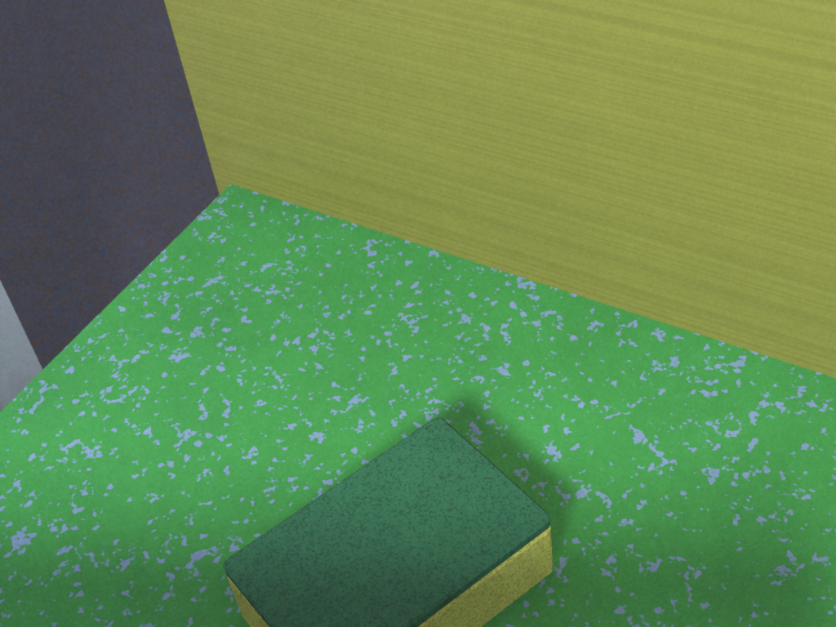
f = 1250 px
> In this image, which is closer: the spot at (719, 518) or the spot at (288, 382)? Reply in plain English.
Should be the spot at (719, 518).
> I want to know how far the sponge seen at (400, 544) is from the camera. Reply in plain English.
19.7 inches, roughly.
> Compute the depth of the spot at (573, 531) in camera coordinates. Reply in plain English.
The spot at (573, 531) sits about 21.4 inches away.
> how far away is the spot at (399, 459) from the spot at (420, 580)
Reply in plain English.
The distance is about 2.4 inches.
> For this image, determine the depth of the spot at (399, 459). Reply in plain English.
The camera is 20.9 inches from the spot at (399, 459).
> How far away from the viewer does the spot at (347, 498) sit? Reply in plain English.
Depth: 20.4 inches.
